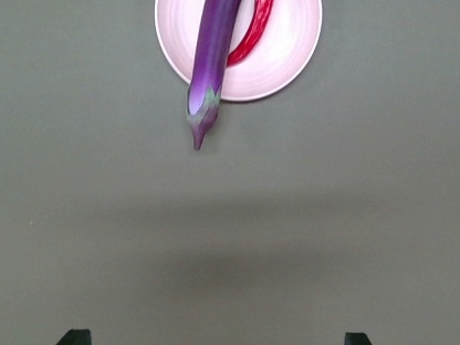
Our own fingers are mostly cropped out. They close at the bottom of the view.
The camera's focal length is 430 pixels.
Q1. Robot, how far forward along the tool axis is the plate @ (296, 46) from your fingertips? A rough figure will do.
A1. About 38cm along the axis.

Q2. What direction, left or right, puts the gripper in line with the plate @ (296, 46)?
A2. right

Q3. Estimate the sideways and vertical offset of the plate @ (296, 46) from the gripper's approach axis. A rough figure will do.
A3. Move the gripper 7cm to the right and 19cm up.

